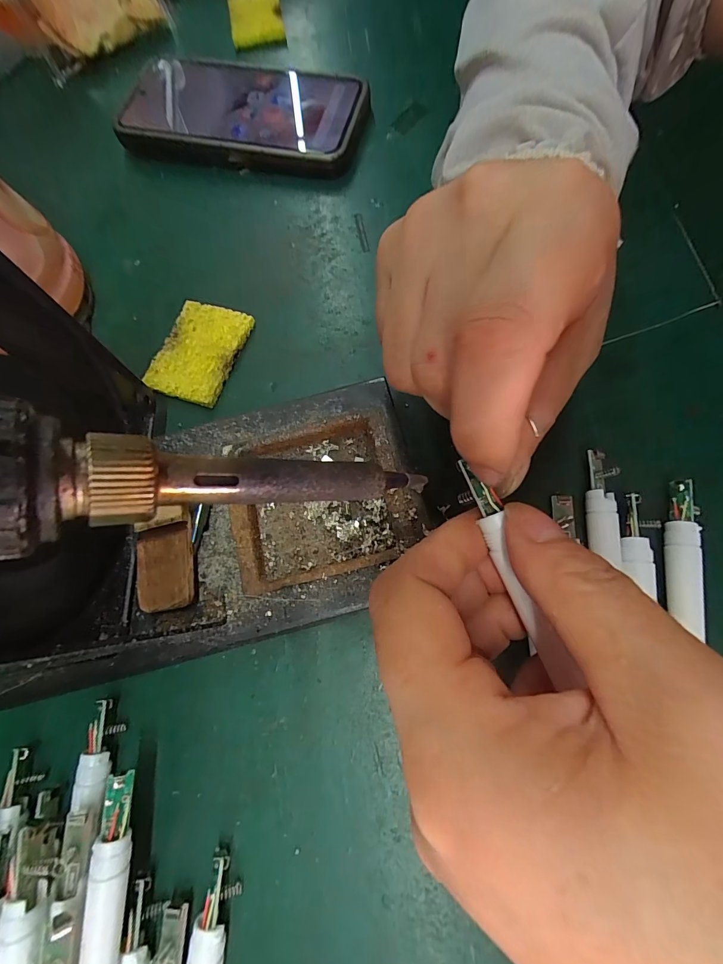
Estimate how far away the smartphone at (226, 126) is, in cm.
24.7
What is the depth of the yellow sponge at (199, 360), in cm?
20.7
